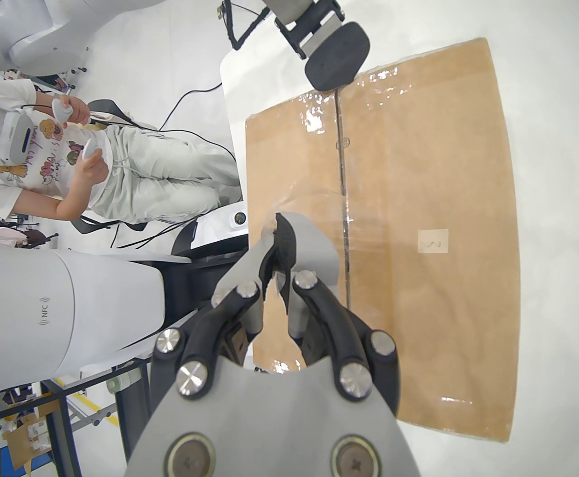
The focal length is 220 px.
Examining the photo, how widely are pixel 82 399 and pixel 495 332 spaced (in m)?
3.77

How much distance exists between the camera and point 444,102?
0.16 m

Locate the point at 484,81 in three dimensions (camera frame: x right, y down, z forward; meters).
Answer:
(0.148, -0.107, 0.140)

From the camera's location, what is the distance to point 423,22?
0.29m

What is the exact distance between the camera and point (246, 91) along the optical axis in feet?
1.54

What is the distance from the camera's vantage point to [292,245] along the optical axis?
10.1 cm

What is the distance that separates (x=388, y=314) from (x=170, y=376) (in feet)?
0.56

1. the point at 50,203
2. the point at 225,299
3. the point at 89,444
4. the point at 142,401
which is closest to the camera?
the point at 225,299

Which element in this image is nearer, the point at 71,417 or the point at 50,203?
the point at 50,203

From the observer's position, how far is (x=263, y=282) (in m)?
0.09

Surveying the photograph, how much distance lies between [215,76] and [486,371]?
5.790 feet

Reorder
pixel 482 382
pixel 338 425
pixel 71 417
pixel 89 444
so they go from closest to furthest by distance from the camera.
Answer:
pixel 338 425 < pixel 482 382 < pixel 71 417 < pixel 89 444

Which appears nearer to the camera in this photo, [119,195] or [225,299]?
[225,299]

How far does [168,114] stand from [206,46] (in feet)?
1.82

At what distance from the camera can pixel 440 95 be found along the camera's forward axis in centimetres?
16.0

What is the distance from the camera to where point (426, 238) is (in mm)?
164

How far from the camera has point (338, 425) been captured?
0.05 m

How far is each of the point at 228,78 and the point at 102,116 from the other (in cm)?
67.8

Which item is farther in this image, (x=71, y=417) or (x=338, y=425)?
(x=71, y=417)

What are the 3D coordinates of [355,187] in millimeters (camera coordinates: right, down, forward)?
(67, -38, 195)

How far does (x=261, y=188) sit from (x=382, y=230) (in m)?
0.14

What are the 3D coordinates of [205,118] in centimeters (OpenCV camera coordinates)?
(-50.8, -73.2, 140.1)

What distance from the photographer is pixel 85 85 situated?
2.63 metres
